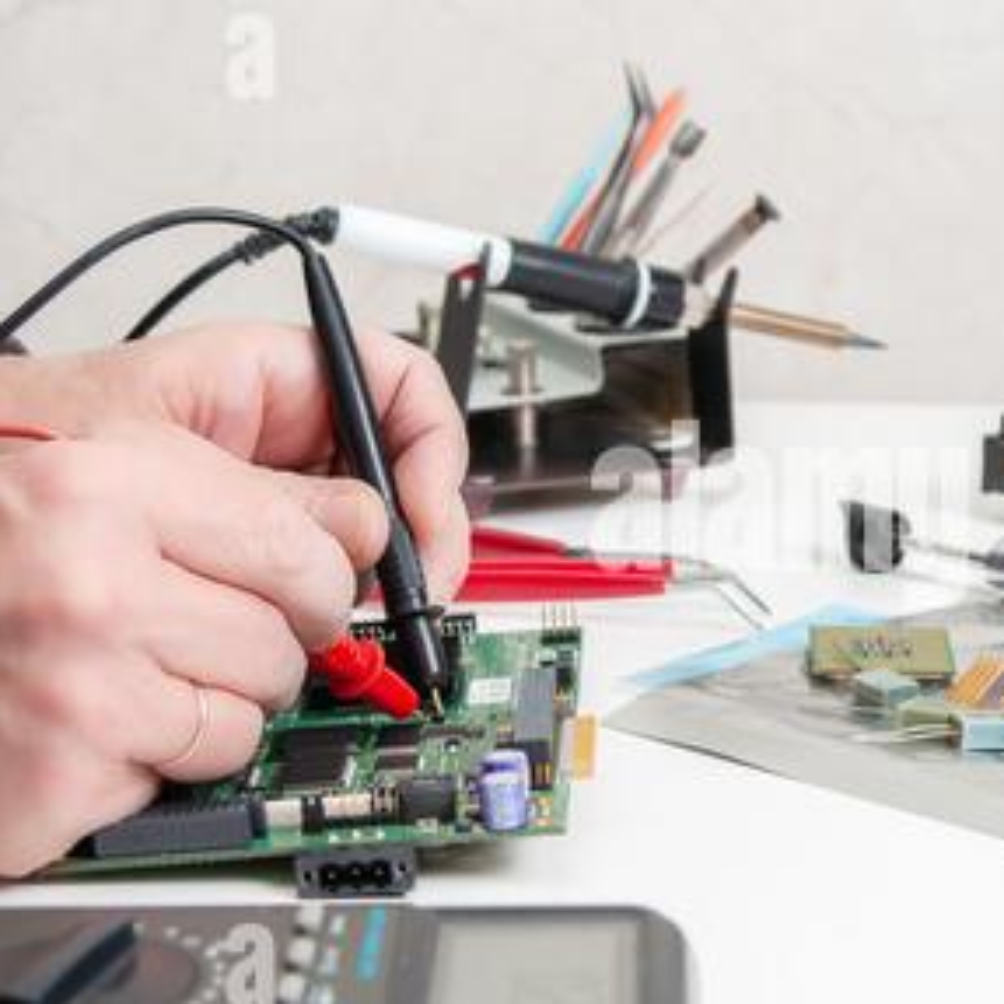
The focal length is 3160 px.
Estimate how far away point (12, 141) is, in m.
1.279
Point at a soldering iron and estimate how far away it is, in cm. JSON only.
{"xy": [474, 250], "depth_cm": 103.5}
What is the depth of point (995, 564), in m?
0.976
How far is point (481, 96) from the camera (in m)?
1.270
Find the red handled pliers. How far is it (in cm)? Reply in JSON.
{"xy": [554, 571], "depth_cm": 97.9}
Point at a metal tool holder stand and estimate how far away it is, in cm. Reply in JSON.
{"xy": [578, 393], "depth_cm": 108.1}
